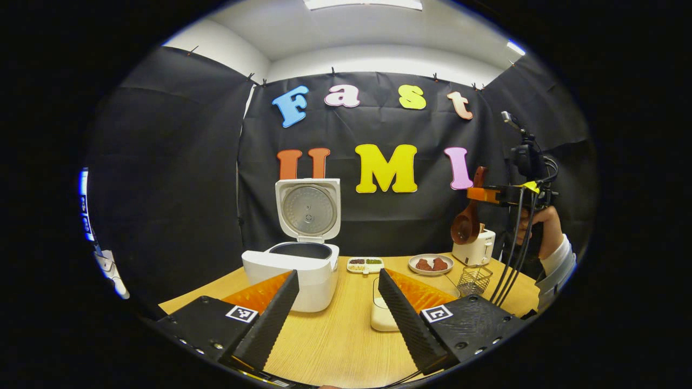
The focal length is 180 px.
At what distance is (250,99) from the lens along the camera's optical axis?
0.868 meters

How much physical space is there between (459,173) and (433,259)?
0.542 metres

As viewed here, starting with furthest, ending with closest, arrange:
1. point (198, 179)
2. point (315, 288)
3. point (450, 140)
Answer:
point (450, 140) > point (198, 179) > point (315, 288)

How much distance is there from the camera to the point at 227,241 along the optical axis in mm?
788

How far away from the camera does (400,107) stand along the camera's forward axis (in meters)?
0.820

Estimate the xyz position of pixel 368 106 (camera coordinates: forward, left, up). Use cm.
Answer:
(83.9, -13.0, 58.2)

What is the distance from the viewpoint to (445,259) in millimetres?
597

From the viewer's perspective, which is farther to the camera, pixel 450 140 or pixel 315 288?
pixel 450 140

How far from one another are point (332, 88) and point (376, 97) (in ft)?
0.902

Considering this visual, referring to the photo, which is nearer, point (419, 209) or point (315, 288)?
point (315, 288)

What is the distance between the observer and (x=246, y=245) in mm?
906

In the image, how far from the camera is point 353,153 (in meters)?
0.862

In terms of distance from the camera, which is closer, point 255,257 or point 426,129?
point 255,257

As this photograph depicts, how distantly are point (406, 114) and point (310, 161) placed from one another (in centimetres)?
62.0

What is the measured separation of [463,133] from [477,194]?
0.858m

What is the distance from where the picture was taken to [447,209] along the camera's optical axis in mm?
825

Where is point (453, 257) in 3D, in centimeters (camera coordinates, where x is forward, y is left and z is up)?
(63.2, -49.1, -30.7)

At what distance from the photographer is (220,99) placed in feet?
2.092

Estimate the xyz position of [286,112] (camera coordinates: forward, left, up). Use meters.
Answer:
(0.884, 0.358, 0.592)

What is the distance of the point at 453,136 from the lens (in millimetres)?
797

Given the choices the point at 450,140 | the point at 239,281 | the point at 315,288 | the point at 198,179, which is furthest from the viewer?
the point at 450,140

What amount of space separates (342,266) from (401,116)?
0.905 m

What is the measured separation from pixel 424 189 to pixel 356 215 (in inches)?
15.19
